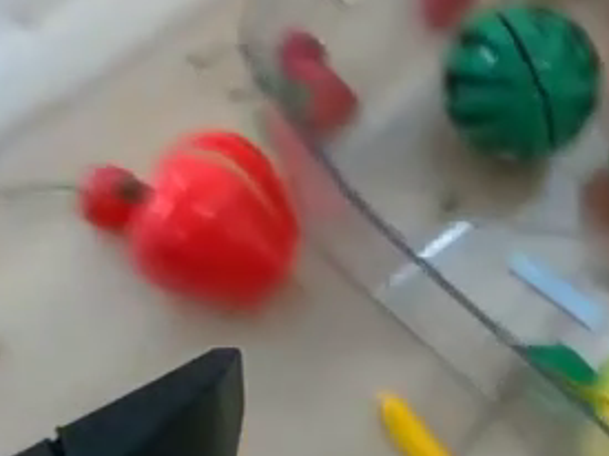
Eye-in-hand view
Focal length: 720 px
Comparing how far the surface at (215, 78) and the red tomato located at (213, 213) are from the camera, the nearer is the red tomato located at (213, 213).
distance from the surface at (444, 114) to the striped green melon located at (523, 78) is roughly 5.7 cm
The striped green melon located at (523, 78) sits 26.0 cm from the camera.
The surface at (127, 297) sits 27.9 cm from the camera.
